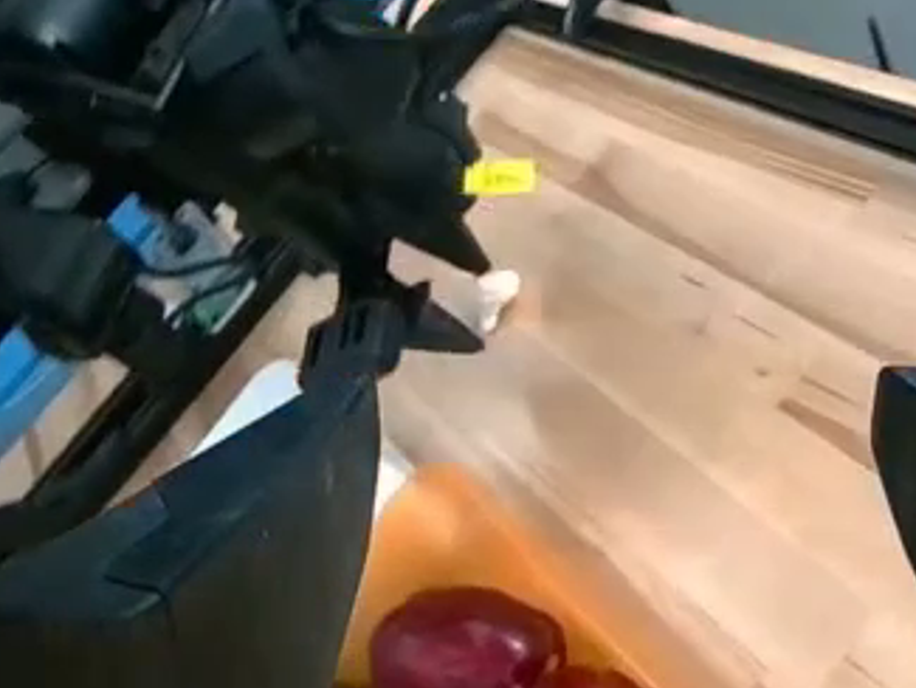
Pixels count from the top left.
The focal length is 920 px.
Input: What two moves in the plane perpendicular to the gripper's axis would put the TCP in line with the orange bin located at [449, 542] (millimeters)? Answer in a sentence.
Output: It's 67 millimetres left and 233 millimetres down in the gripper's frame.
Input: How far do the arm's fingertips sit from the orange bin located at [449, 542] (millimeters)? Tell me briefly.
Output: The fingertips are 364 millimetres from the orange bin.
